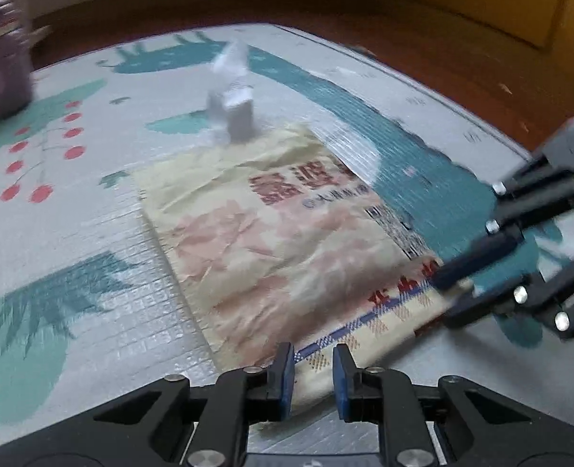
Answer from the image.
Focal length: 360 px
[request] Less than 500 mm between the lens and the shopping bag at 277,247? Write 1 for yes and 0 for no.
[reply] 1
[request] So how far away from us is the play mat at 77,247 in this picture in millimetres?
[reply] 222 mm
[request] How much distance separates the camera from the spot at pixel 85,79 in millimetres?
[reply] 479 mm
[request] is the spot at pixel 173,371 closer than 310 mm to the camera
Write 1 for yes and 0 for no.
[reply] 1
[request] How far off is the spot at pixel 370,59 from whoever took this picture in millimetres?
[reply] 571 mm
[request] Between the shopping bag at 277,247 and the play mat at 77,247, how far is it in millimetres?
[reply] 143 mm
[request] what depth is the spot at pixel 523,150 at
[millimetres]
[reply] 383 mm
